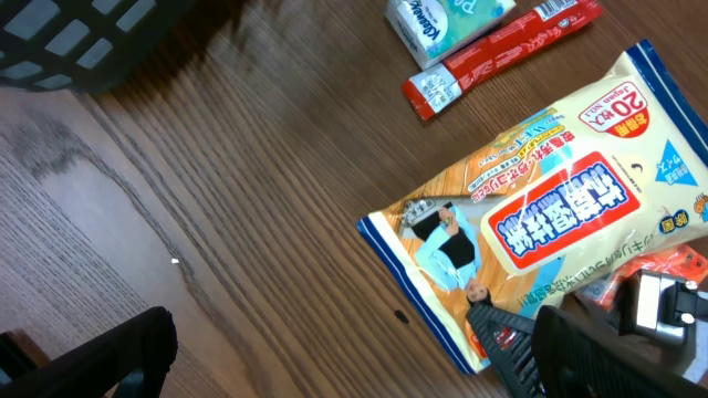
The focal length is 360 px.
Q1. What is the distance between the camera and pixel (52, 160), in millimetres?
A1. 251

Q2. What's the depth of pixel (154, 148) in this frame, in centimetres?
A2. 25.5

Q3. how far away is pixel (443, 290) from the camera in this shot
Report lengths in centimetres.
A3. 24.3

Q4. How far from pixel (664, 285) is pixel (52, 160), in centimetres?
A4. 40.8

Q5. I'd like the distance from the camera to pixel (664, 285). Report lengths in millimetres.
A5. 211

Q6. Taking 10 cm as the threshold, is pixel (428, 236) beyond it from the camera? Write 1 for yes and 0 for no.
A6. 1

